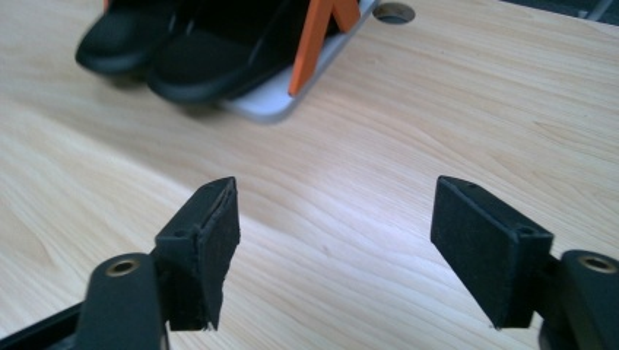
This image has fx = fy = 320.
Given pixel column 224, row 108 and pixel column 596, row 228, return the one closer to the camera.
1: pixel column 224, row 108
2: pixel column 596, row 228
2
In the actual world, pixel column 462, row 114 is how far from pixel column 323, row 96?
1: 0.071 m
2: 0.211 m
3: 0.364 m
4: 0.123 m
4
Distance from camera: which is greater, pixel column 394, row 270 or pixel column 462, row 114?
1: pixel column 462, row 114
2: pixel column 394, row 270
1
